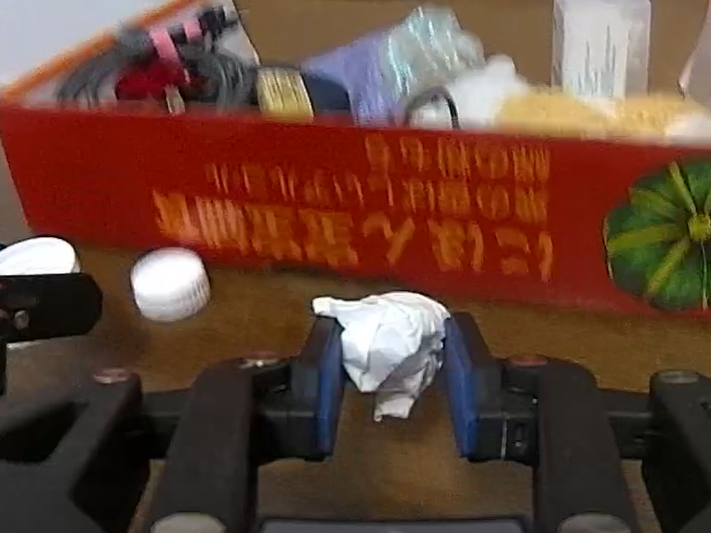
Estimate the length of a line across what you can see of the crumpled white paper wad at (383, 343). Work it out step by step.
Physical span ~ 2.6 cm
Edges: (380, 294), (389, 418)
Apparent span = sqrt((389 - 380)**2 + (418 - 294)**2) = 124 px
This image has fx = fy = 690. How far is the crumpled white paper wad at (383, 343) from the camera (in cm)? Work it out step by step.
Depth = focal length * physical span / apparent span = 690 * 2.6 / 124 = 14.5 cm
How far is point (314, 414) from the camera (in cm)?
9.1
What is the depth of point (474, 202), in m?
0.222
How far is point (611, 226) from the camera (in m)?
0.213
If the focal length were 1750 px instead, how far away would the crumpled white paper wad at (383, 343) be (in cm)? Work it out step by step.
Depth = focal length * physical span / apparent span = 1750 * 2.6 / 124 = 36.7 cm
